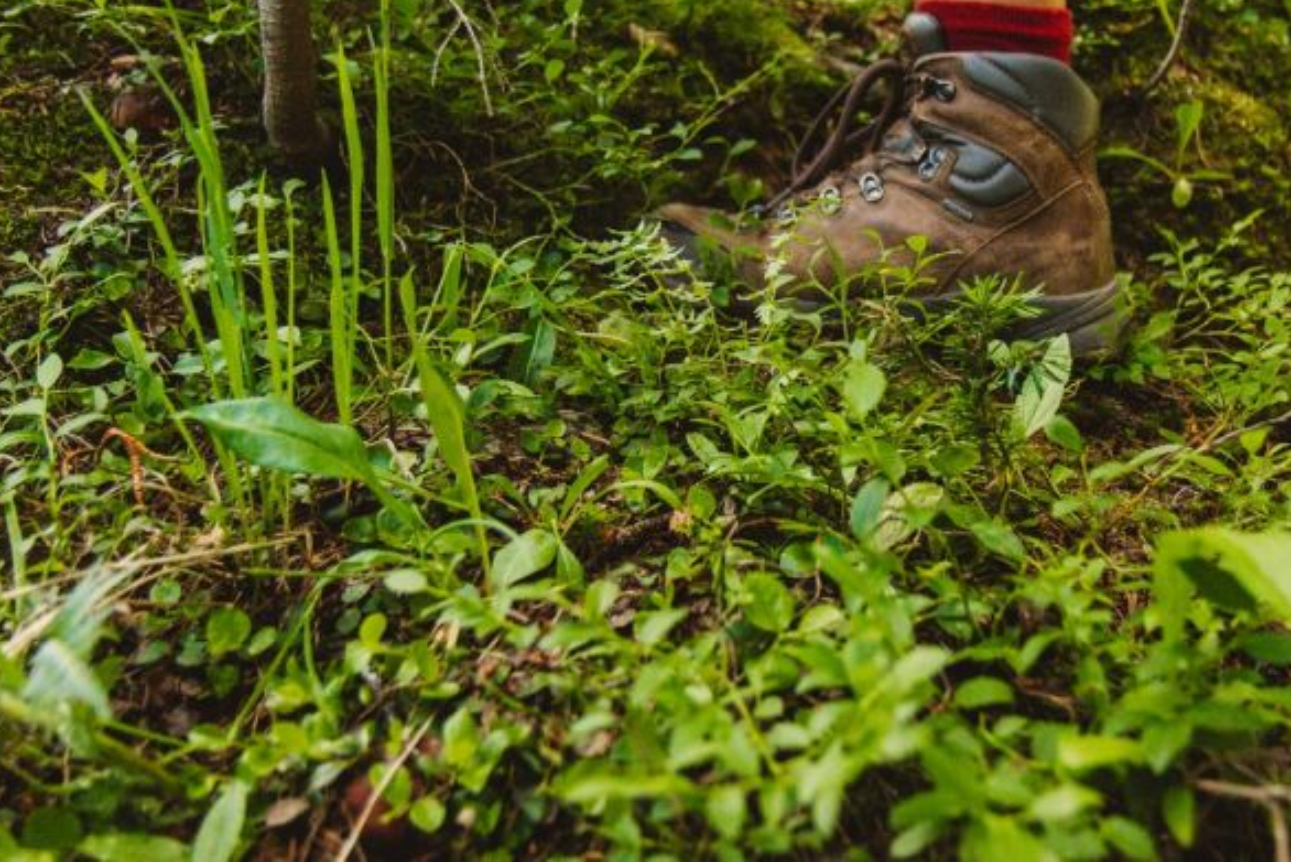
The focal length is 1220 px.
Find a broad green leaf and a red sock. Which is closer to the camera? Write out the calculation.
Broad green leaf: at (287, 439), depth ≈ 53.1 cm
Red sock: at (1001, 27), depth ≈ 77.8 cm
Depths: 53.1 < 77.8
Answer: broad green leaf
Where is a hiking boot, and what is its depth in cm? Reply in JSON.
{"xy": [941, 195], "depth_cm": 79.2}
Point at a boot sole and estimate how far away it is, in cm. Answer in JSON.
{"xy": [1049, 318], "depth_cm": 76.3}
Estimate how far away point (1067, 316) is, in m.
0.765
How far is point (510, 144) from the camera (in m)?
0.827
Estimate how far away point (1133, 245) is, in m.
0.929
